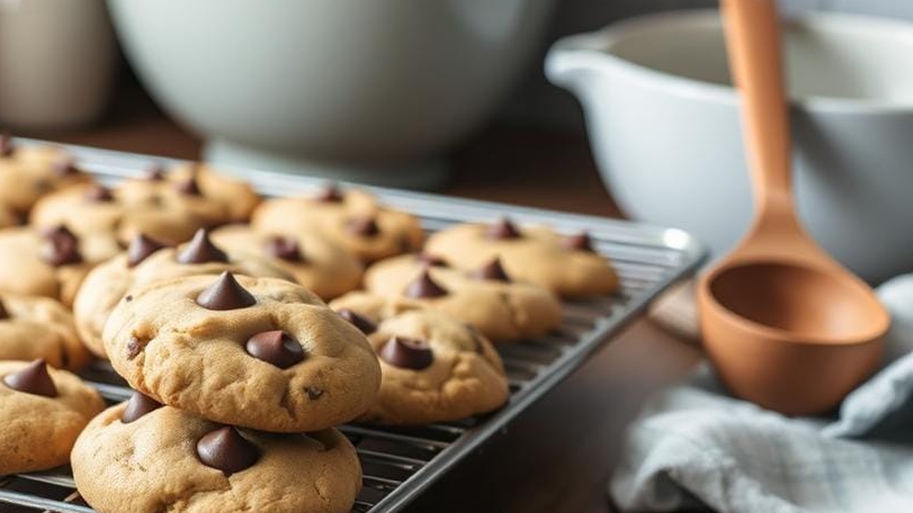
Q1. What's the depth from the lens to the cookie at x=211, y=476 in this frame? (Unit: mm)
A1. approximately 788 millimeters

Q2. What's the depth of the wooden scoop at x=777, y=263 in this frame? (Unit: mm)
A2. approximately 978 millimeters

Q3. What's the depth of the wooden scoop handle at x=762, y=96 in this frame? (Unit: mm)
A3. approximately 1026 millimeters

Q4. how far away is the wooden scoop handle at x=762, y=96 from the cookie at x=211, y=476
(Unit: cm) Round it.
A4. approximately 35 centimeters

